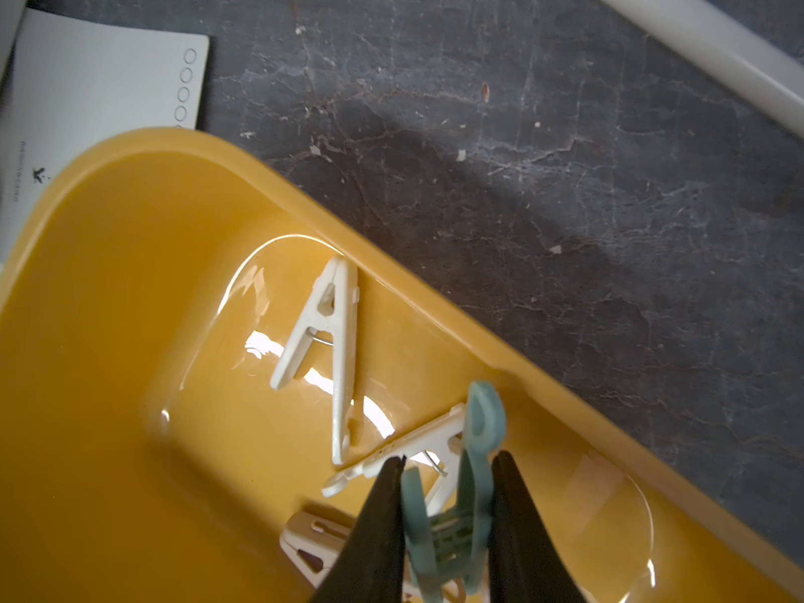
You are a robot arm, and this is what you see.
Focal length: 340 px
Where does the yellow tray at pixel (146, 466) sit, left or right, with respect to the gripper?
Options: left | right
left
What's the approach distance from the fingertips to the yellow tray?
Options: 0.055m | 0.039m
0.039m
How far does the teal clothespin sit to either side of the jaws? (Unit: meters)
right 0.001m
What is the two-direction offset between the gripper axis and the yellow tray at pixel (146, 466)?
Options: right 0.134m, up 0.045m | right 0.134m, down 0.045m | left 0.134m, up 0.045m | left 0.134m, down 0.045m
left 0.134m, down 0.045m
